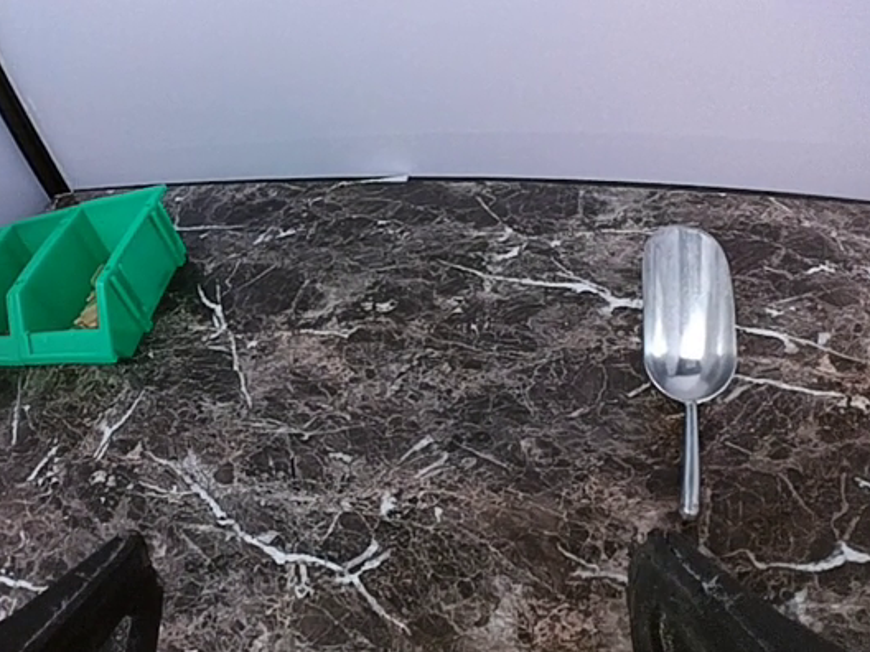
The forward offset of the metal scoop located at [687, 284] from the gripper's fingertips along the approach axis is 0.21 m.
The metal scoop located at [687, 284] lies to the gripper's right.
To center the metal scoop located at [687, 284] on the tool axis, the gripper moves 0.17 m to the right and 0.04 m down.
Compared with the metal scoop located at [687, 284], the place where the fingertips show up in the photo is lower.
